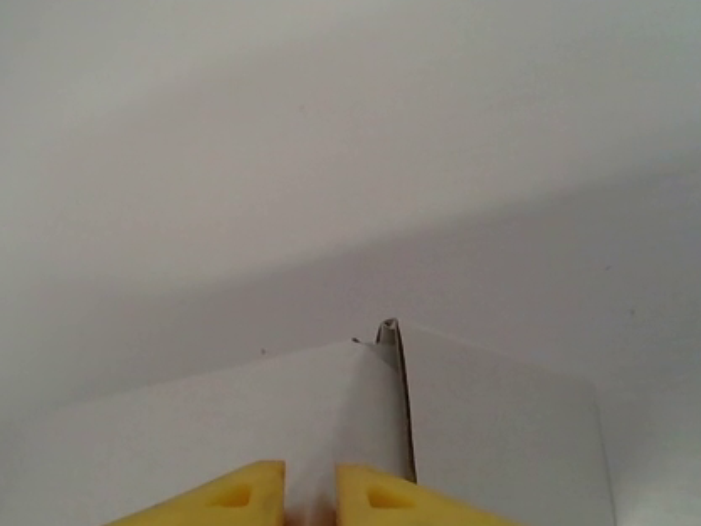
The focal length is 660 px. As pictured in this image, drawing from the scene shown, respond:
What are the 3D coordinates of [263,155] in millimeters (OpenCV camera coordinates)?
(-39, -48, 288)

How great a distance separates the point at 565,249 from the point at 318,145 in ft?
0.37

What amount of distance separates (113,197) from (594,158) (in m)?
0.26

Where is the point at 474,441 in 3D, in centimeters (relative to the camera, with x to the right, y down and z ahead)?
(2.3, 3.3, 12.5)

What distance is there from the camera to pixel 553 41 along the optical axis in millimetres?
212

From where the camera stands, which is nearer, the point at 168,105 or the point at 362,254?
the point at 362,254

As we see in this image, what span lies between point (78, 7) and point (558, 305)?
16.19 inches

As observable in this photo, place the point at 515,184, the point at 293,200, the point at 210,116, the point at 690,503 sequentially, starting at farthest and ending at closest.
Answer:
1. the point at 210,116
2. the point at 293,200
3. the point at 515,184
4. the point at 690,503

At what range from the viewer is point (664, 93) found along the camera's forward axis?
0.615ft

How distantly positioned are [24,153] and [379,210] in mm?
326

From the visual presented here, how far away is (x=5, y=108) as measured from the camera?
0.49 metres

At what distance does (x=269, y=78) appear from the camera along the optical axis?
29.7 centimetres

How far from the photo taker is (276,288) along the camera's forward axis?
26.4 centimetres

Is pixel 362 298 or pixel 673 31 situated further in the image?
pixel 362 298

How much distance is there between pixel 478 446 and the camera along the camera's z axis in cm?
12.5

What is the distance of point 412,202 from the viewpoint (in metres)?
0.23

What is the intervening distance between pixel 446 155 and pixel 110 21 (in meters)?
0.29

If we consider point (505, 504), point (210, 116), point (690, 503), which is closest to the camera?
point (505, 504)

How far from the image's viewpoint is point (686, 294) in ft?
0.57

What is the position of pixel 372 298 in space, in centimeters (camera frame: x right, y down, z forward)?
(0.7, 1.2, 23.4)

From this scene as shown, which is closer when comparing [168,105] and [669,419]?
[669,419]

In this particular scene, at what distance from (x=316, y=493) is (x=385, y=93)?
0.18 meters

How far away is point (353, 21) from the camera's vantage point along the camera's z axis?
0.27 m
